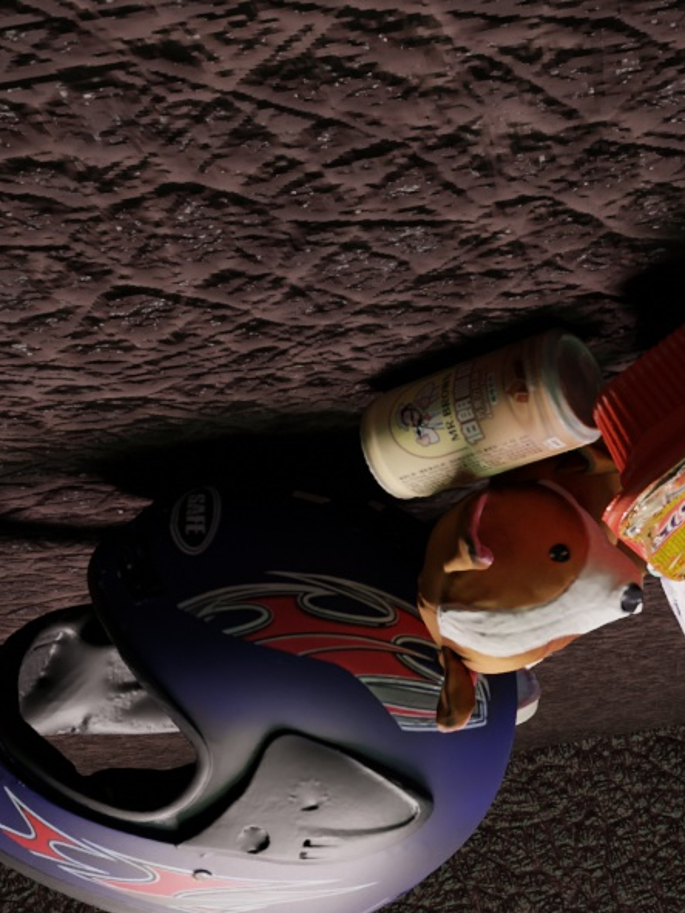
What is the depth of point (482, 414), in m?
0.68
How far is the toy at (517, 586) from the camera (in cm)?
76.3
